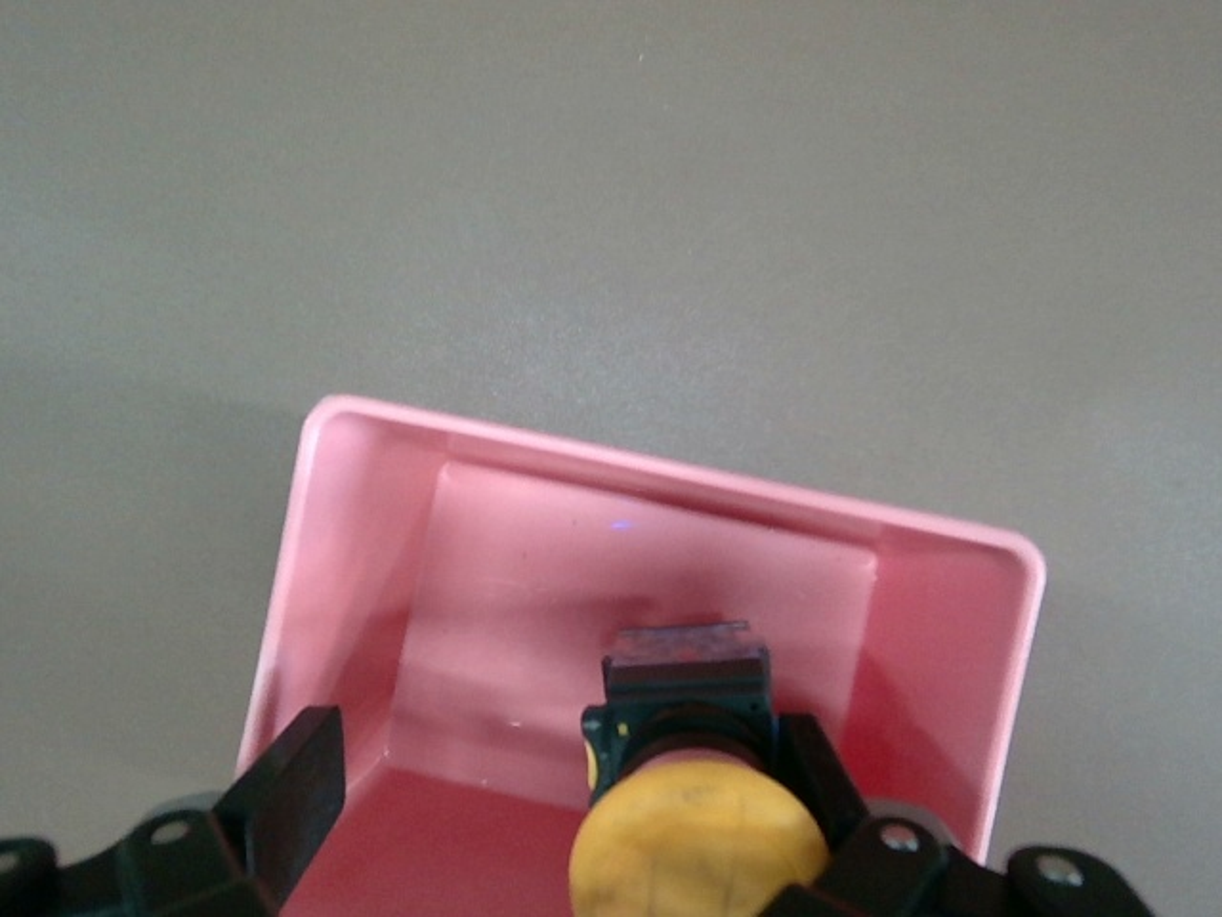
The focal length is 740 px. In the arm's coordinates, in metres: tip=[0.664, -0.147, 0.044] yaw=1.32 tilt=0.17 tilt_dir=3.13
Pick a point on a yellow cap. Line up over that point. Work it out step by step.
Yellow cap: at (690, 839)
Spot straight below the gripper: (582, 681)
Offset right in the image ≈ 0.024 m
Offset up in the image ≈ -0.001 m
Image right, in the arm's axes = (cos(yaw), sin(yaw)) = (cos(1.32), sin(1.32)) = (0.248, 0.969)
Image up, in the arm's axes = (-sin(yaw), cos(yaw)) = (-0.969, 0.248)
Move = offset right × image right + offset up × image up = 0.024 × (0.248, 0.969) + (-0.001) × (-0.969, 0.248) = (0.007, 0.023) m
New position = tip + move = (0.664, -0.147) + (0.007, 0.023) = (0.671, -0.124) m
Distance to move = √(0.007² + 0.023²) = 0.024 m
Already lined up (within 0.02 m)? 0.024 ≥ 0.02, so no
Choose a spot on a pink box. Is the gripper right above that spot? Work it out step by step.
Pink box: at (468, 562)
Spot straight below the gripper: (582, 681)
Offset right in the image ≈ -0.031 m
Offset up in the image ≈ 0.033 m
Image right, in the arm's axes = (cos(yaw), sin(yaw)) = (cos(1.32), sin(1.32)) = (0.248, 0.969)
Image up, in the arm's axes = (-sin(yaw), cos(yaw)) = (-0.969, 0.248)
Move = offset right × image right + offset up × image up = -0.031 × (0.248, 0.969) + 0.033 × (-0.969, 0.248) = (-0.040, -0.022) m
New position = tip + move = (0.664, -0.147) + (-0.040, -0.022) = (0.624, -0.169) m
Distance to move = √((-0.040)² + (-0.022)²) = 0.046 m
Lined up (within 0.02 m)? 0.046 ≥ 0.02, so no
